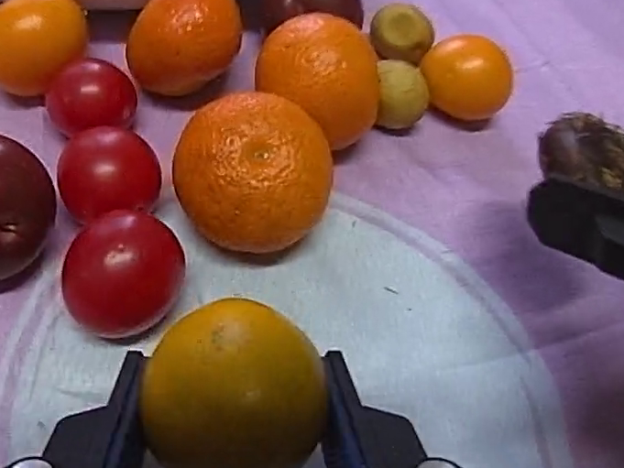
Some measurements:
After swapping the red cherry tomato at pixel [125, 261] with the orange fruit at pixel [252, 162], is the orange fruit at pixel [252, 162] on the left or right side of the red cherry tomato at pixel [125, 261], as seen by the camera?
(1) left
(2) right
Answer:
(1)
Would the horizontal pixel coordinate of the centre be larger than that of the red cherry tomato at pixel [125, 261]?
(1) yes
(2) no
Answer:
(1)
